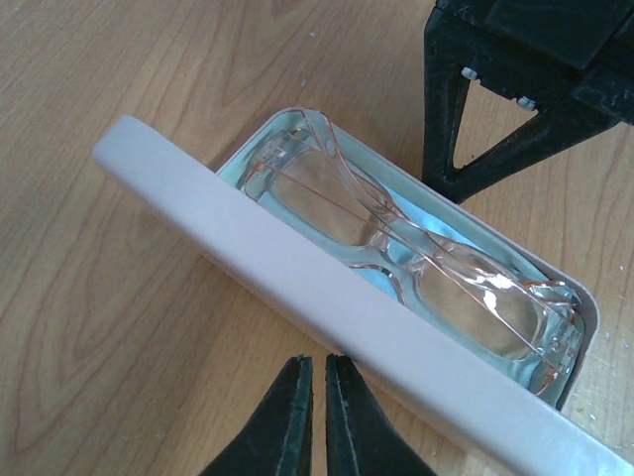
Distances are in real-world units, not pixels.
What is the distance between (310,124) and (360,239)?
0.064m

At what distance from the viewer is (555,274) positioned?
16.2 centimetres

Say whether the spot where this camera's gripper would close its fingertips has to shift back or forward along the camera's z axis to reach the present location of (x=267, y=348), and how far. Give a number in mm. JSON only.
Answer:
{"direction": "forward", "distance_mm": 61}

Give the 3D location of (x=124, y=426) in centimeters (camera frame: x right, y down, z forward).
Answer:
(-7.0, 7.0, 14.3)

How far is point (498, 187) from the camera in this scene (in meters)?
0.191

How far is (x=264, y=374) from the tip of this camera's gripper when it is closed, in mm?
64

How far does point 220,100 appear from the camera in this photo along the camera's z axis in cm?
19.8

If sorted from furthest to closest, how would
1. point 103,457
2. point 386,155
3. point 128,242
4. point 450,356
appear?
point 386,155
point 128,242
point 103,457
point 450,356

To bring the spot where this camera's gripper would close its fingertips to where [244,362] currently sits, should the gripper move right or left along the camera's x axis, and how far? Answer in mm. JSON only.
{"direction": "left", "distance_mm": 29}

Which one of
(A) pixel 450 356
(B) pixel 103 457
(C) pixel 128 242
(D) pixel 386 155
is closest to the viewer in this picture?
(A) pixel 450 356

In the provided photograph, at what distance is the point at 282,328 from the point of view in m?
0.160

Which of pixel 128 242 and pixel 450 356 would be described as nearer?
pixel 450 356

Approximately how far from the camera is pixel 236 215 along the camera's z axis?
103 millimetres

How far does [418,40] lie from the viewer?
223 mm

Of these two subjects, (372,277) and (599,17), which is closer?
(599,17)

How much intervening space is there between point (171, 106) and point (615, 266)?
0.229 m

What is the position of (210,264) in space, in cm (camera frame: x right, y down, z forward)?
(-4.5, 1.1, 16.8)

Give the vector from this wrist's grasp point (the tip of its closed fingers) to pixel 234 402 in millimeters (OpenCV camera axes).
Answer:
(-32, 28, 53)

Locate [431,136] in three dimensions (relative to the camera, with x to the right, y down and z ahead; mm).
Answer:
(48, -42, 156)

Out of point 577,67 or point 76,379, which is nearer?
point 577,67

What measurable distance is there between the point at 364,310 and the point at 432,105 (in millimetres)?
94

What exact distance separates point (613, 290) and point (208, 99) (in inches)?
8.46

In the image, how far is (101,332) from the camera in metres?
0.154

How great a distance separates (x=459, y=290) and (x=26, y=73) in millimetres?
235

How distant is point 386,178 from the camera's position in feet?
0.579

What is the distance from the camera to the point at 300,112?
19.0cm

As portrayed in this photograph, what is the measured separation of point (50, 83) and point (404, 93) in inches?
7.24
